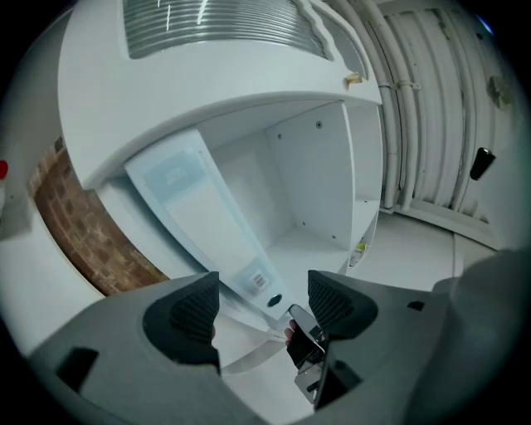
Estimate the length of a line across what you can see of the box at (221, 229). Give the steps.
Physical size ≈ 5.5 cm
Opposite edges: (186, 249), (244, 217)
Size in pixels = √((244 − 186)² + (249 − 217)²) = 66 px
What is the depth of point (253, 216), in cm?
39.5
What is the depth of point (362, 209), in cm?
44.1
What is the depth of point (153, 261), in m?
0.077
